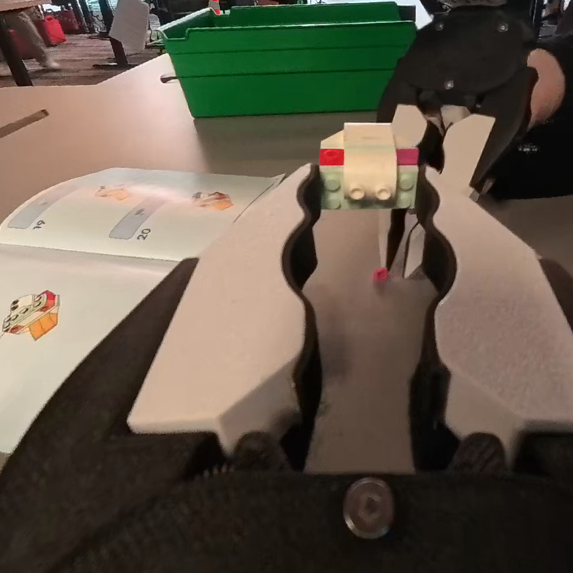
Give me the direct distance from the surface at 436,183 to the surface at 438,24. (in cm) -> 18.1 cm or so.
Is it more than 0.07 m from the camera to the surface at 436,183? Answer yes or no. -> yes
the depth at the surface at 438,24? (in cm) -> Approximately 22.8 cm.
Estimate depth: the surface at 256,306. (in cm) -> The depth is 8.6 cm.
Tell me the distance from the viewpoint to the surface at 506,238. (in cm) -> I'd say 9.1 cm.
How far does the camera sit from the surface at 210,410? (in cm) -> Its depth is about 7.2 cm.
